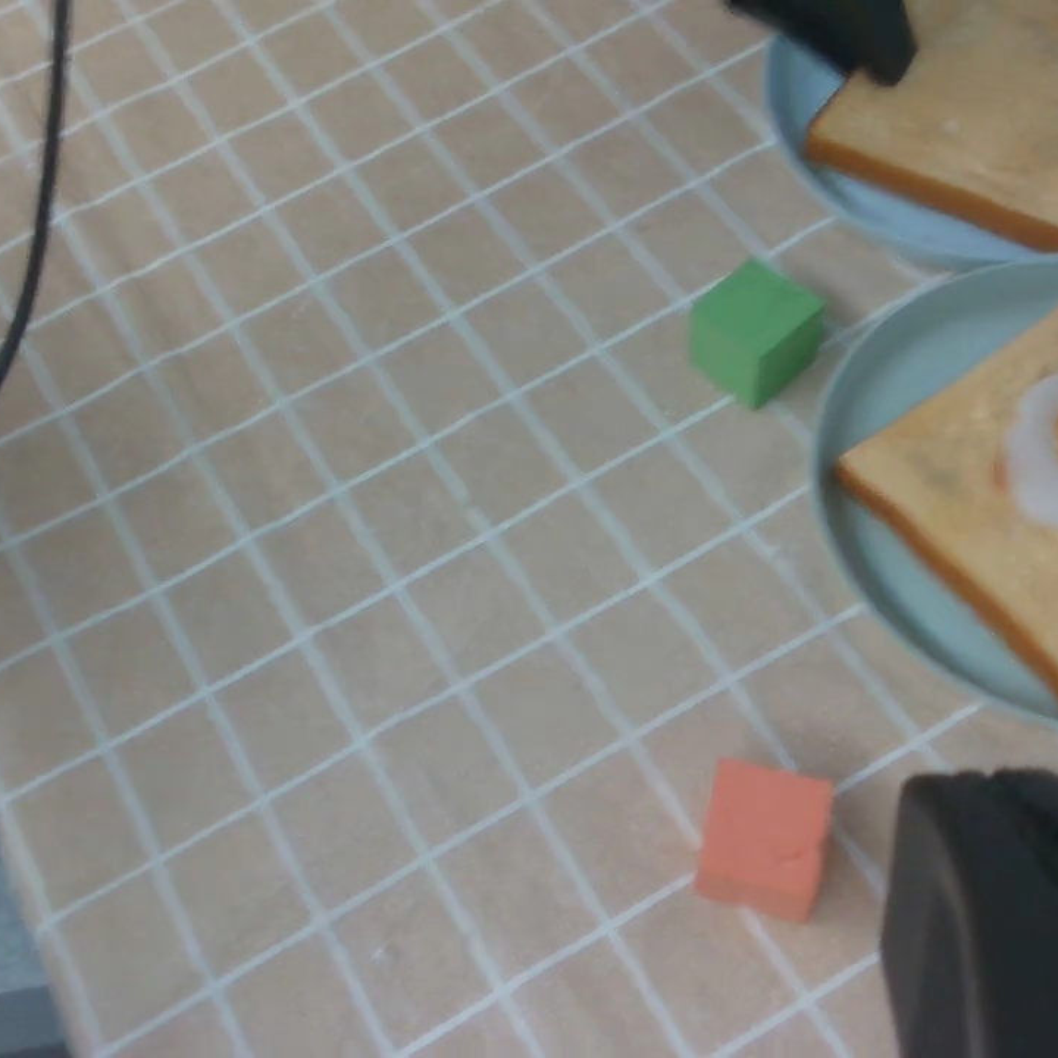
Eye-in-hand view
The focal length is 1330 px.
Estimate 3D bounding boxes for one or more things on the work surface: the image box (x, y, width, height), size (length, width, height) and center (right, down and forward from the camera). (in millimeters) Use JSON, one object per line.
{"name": "green cube", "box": [689, 260, 135, 149], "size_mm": [38, 37, 33], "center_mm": [84, -70, 504]}

